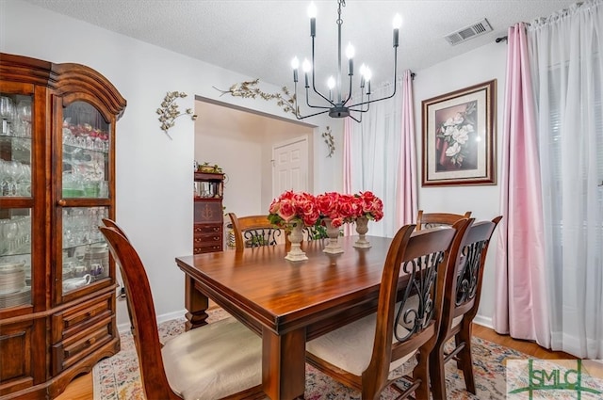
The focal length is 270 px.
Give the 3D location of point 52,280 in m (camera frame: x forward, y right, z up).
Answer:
(1.53, -1.40, -0.46)

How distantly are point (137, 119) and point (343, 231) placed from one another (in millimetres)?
2672

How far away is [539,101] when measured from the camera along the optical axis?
7.06 ft

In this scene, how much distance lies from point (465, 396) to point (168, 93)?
125 inches

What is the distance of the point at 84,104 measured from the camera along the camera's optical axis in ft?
5.84

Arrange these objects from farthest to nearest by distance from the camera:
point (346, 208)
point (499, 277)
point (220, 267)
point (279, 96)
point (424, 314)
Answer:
1. point (279, 96)
2. point (499, 277)
3. point (346, 208)
4. point (220, 267)
5. point (424, 314)

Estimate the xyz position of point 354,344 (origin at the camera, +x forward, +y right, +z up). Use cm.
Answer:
(110, 22, -59)

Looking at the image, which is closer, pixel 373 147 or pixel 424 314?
pixel 424 314

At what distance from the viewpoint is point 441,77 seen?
283 centimetres

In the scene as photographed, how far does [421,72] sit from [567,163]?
64.7 inches

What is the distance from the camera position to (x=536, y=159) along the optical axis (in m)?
2.12

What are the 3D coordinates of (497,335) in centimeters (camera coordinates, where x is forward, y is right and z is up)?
(226, 163, -112)

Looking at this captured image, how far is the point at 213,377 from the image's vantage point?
3.04 ft

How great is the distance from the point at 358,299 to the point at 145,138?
7.66ft

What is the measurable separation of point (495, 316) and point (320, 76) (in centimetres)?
288

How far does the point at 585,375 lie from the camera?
174 centimetres

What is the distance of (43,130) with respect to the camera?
151 cm

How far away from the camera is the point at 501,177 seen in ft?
7.57

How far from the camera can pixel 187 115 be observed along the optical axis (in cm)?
267

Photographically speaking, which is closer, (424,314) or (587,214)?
(424,314)

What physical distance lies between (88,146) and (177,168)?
0.79 meters

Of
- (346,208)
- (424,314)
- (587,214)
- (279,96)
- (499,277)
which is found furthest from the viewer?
(279,96)

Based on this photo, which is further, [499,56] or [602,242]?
[499,56]
